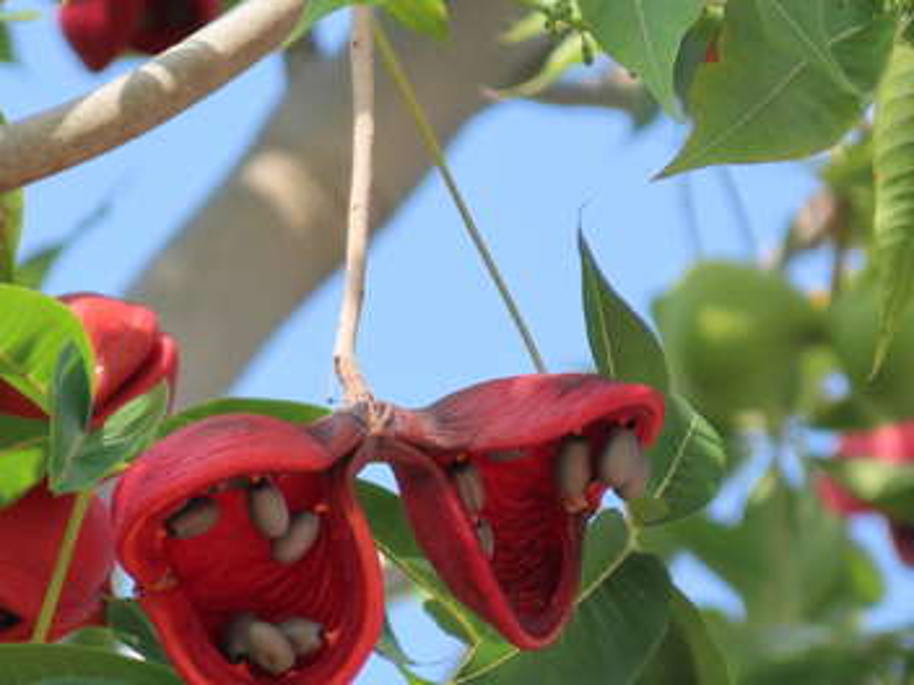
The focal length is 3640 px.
[request] is the seed inside pod at pixel x=572, y=473 closer than 90 in to the camera
Return a boolean.
[reply] true
[request] i need the depth for the open red pod at pixel x=253, y=561
[reply] 39 in
[request] What's the depth of point x=307, y=611 in this frame?
[reply] 39 in
